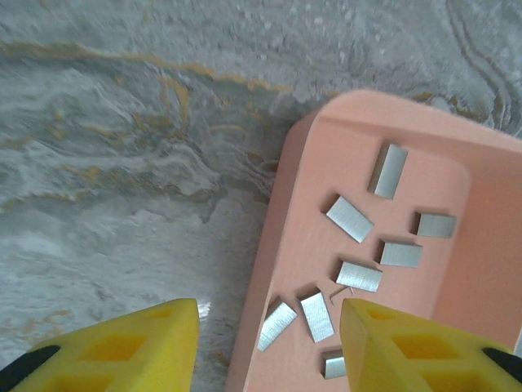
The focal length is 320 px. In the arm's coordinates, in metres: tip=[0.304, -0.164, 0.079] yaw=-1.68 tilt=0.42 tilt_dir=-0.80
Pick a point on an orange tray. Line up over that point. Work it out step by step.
Orange tray: pixel (462, 167)
Spot straight below the gripper: (233, 253)
Offset right in the picture ≈ 0.130 m
Offset up in the picture ≈ 0.038 m
Picture right, in the arm's axes = (cos(yaw), sin(yaw)) = (cos(-1.68), sin(-1.68)) = (-0.109, -0.994)
Picture up, in the arm's axes = (-sin(yaw), cos(yaw)) = (0.994, -0.109)
Move = offset right × picture right + offset up × picture up = 0.130 × (-0.109, -0.994) + 0.038 × (0.994, -0.109) = (0.024, -0.133) m
Target = tip + move = (0.304, -0.164) + (0.024, -0.133) = (0.328, -0.297) m
Length of the move = √(0.024² + (-0.133)²) = 0.135 m
Lined up already (within 0.02 m)? 0.135 ≥ 0.02, so no
